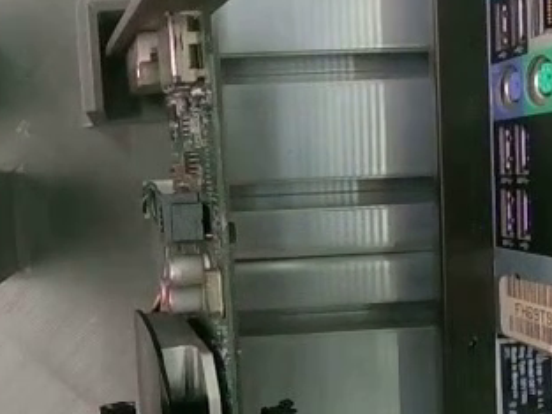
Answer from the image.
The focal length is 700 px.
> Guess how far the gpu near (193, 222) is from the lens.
around 5.5 inches
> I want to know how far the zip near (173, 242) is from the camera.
I can't find the zip in this picture.
